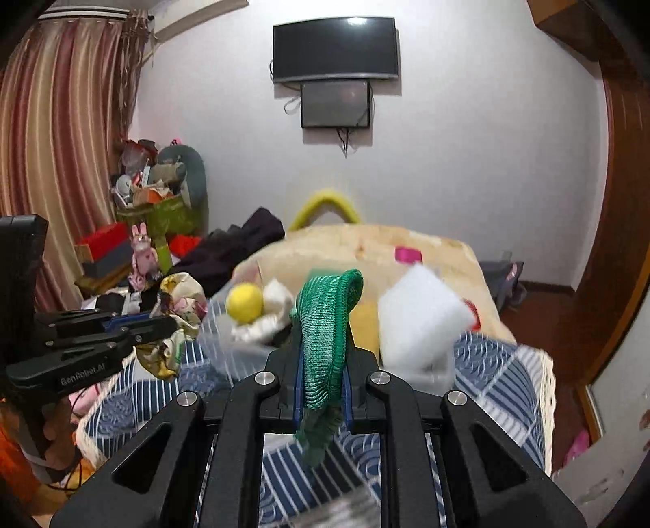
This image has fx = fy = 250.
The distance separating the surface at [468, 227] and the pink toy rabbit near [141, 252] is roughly 1799 mm.
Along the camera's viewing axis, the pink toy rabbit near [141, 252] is 908 mm out.
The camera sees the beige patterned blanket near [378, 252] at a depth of 717 mm.
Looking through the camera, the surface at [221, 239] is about 910 mm away.
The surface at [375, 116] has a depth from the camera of 1205 mm.
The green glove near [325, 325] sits 98 mm from the camera.
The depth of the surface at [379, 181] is 1388 mm.
